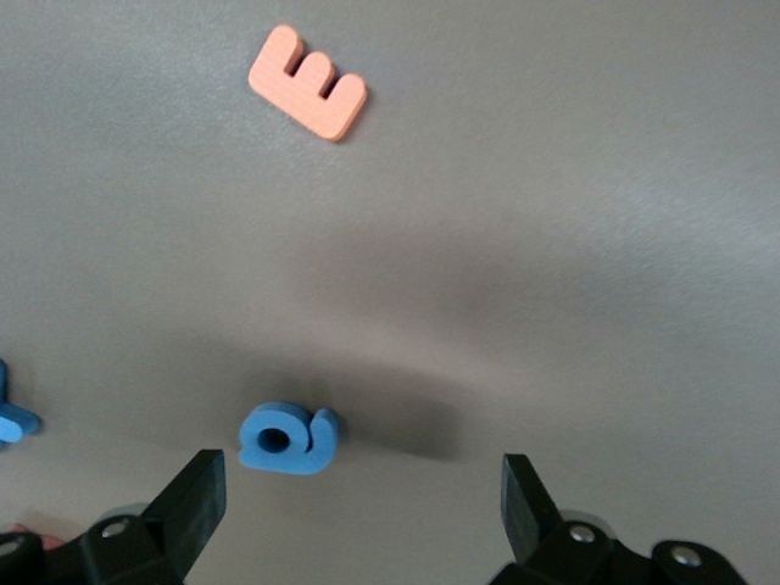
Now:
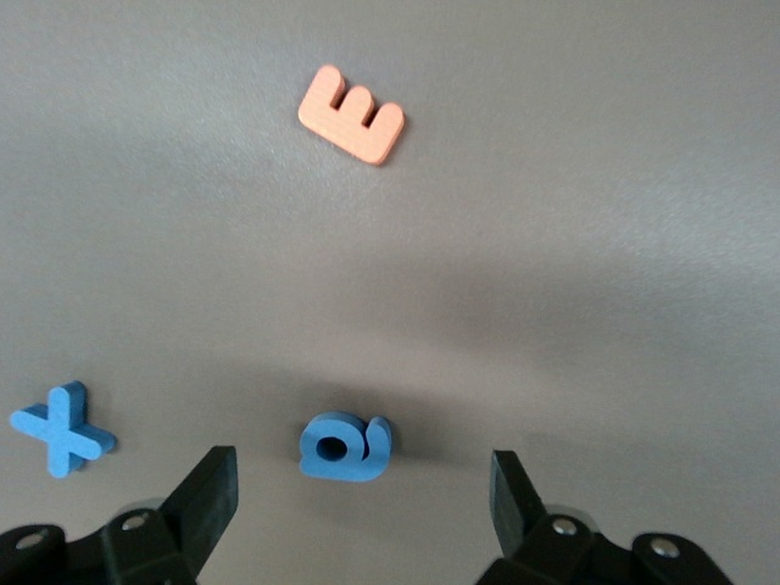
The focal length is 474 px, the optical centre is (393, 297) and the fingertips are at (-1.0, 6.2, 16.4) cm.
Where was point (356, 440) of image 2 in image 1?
[299, 433]
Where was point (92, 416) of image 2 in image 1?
[12, 394]
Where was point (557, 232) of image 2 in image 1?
[522, 226]
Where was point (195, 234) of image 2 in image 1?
[131, 204]
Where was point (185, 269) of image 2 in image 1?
[119, 242]
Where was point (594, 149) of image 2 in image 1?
[567, 141]
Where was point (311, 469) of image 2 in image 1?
[251, 460]
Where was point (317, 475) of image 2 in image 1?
[258, 467]
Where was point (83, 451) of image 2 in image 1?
[3, 433]
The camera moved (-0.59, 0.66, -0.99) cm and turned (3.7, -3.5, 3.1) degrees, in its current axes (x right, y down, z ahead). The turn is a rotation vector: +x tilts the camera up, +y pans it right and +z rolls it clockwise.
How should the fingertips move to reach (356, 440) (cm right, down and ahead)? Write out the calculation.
In image 1: (299, 433)
Lens distortion: small
With the camera's turn undone = (299, 433) rotated by (-3.7, 3.5, -3.1) degrees = (335, 469)
Shift in y = 469 - 440 = 29 px
Pixels from centre = 469 - 297 = 172 px
Depth = (focal length * move down - pixels from centre * move ahead) / shift = (474 * 0.66 - 172 * (-0.99)) / 29 = (312.84 - (-170.28)) / 29 = 483.12 / 29 = 16.7 cm
Right of the camera = (x - centre x) * depth / focal length = (356 - 393) * 16.7 / 474 = -1.3 cm
Down from the camera = (y - centre y) * depth / focal length = (440 - 297) * 16.7 / 474 = 5.0 cm
Offset = (right, down, depth) - fingertips = (-1.3, 5.0, 16.7) - (-1.0, 6.2, 16.4) = (-0.3, -1.2, 0.3) cm
Would the fingertips close on that exact spot? maybe
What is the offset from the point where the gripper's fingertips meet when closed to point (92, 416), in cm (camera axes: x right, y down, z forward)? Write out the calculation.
In image 1: (12, 394)
Lens distortion: small
With the camera's turn undone = (12, 394) rotated by (-3.7, 3.5, -3.1) degrees = (58, 440)
Shift in x = 58 - 92 = -34 px
Pixels from centre = 58 - 393 = -335 px
Depth = (focal length * move right - pixels from centre * move ahead) / shift = (474 * (-0.59) - (-335) * (-0.99)) / (-34) = (-279.66 - 331.65) / (-34) = -611.31 / (-34) = 18.0 cm
Right of the camera ≈ -11.6 cm
Down from the camera ≈ 4.6 cm
Offset = (right, down, depth) - fingertips = (-11.6, 4.6, 18.0) - (-1.0, 6.2, 16.4) = (-10.6, -1.6, 1.6) cm
Would the fingertips close on that exact spot? no
